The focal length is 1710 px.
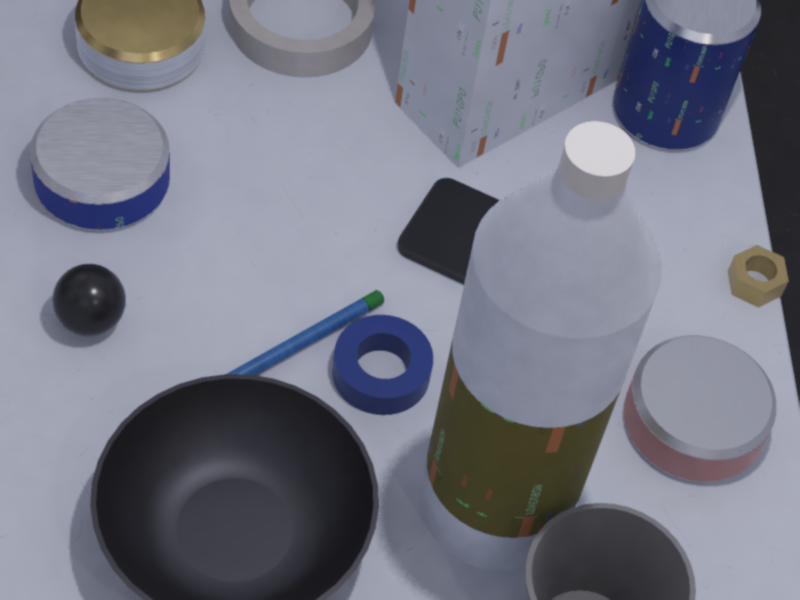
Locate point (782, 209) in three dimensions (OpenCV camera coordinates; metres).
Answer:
(0.528, -0.125, 2.357)

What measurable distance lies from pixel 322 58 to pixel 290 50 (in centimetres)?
2.3

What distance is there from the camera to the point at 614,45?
3.715 feet

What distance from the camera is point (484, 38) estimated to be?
101.6 cm

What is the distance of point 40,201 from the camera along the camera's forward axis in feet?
3.48

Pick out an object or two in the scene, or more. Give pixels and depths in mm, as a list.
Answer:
- bowl (234,493): 956 mm

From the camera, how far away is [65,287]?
984mm

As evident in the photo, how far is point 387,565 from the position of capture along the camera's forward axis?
3.099ft

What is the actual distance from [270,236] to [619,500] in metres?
0.27

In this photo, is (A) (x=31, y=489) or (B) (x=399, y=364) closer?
(A) (x=31, y=489)

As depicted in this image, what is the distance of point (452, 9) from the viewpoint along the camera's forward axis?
40.48 inches

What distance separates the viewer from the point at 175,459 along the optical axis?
3.137 feet

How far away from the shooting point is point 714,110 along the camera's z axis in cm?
111.3

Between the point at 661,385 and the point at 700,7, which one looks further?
the point at 700,7

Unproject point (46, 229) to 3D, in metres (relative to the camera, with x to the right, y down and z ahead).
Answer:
(-0.218, -0.044, 1.054)

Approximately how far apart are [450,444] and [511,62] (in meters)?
0.29

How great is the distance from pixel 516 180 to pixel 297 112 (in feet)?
0.50

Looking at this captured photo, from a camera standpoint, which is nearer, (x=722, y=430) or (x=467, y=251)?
(x=722, y=430)
